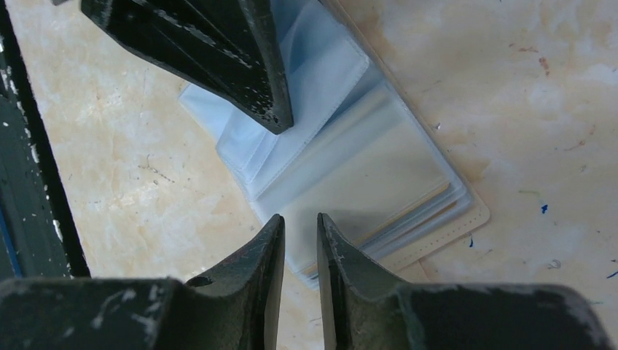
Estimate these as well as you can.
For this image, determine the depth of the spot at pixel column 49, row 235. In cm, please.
~25.6 cm
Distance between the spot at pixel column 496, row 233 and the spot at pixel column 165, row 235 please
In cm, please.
~20.0 cm
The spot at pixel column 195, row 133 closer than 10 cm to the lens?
nope
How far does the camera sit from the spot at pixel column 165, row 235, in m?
~0.216 m
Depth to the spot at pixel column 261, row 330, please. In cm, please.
~8.4 cm
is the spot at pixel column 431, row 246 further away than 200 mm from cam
nope
